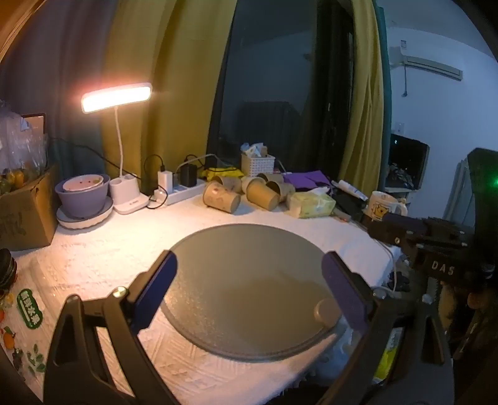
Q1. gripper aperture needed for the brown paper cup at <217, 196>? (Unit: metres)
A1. roughly 0.058 metres

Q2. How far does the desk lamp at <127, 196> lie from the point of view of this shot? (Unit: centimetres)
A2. roughly 45.8 centimetres

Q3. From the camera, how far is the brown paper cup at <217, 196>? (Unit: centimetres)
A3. roughly 49.2 centimetres

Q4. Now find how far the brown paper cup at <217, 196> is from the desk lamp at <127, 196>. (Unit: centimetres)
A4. roughly 26.0 centimetres

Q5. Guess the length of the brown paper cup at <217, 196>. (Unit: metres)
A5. roughly 0.100 metres

